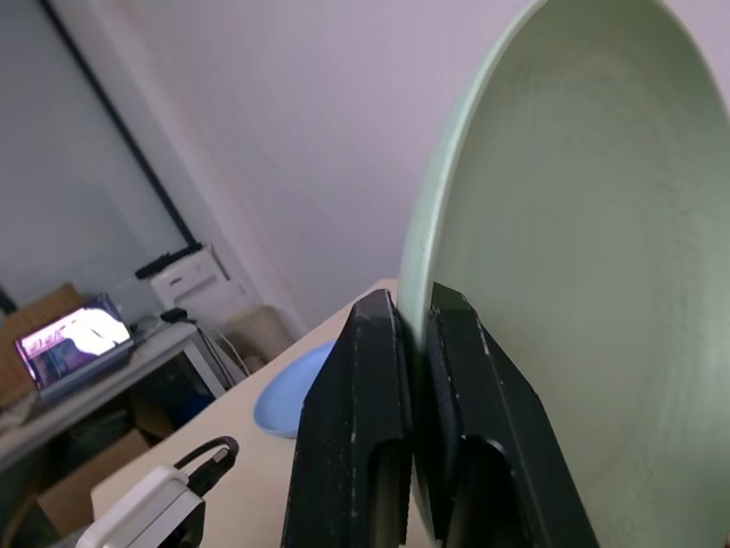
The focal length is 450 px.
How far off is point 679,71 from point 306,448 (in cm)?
16.0

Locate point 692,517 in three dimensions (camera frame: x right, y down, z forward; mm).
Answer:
(107, 79, 144)

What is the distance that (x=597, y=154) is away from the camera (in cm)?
14.4

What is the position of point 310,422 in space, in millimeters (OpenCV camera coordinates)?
(-7, 21, 63)

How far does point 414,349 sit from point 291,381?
59.3 centimetres

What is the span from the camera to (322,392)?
0.065 metres

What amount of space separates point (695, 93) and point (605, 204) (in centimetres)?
4.5

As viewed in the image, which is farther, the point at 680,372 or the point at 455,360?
the point at 680,372

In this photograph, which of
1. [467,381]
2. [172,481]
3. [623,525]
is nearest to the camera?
[467,381]

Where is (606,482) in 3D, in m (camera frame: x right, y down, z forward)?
(0.082, 0.069, 0.148)

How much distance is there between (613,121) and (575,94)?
0.023m

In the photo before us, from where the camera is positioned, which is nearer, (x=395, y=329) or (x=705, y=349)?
(x=395, y=329)

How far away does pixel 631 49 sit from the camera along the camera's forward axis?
131 mm

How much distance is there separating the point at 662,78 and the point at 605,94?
23mm

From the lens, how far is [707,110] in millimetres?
150

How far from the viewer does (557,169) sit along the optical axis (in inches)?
5.33

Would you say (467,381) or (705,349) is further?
(705,349)

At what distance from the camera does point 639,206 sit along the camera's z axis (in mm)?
161

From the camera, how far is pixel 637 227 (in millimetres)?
163

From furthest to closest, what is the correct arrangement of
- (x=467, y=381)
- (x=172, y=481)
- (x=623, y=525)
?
(x=172, y=481)
(x=623, y=525)
(x=467, y=381)

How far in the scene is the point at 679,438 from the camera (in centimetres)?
15.9

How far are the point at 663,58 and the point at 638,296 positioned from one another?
0.081 m

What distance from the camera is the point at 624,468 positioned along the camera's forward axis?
15.3cm
